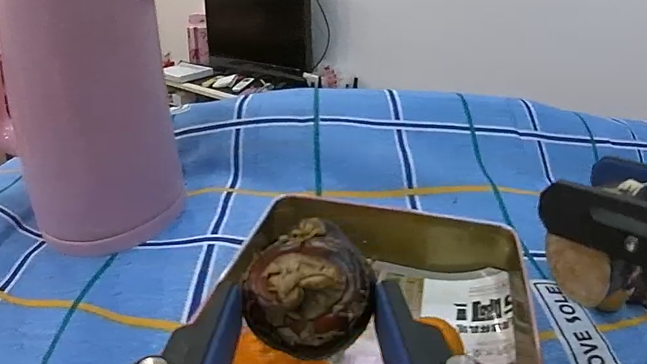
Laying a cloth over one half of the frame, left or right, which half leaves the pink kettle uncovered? Right.
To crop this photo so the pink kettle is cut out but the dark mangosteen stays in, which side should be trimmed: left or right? Left.
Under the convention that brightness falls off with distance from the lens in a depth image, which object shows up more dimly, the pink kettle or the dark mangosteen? The pink kettle.
